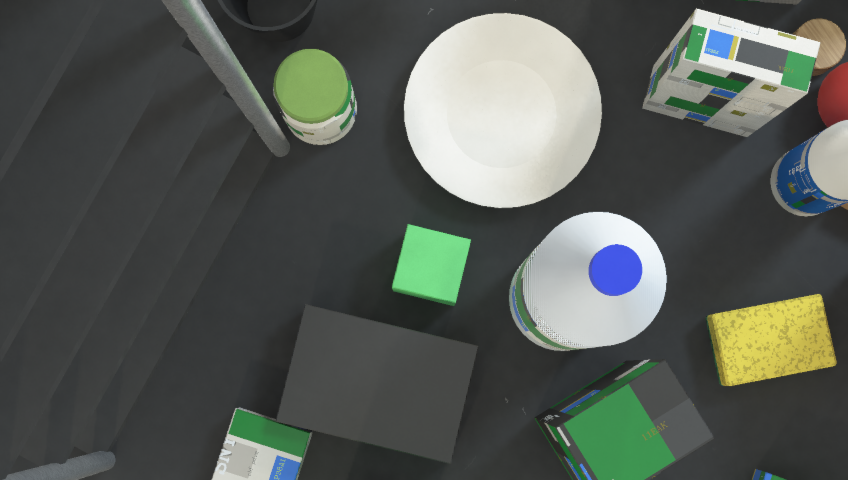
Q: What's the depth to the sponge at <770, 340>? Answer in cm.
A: 102.1 centimetres
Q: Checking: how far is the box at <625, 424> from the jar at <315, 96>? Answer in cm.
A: 34.2 centimetres
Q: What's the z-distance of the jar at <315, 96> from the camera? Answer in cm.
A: 97.1 centimetres
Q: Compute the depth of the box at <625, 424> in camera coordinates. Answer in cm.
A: 87.0 centimetres
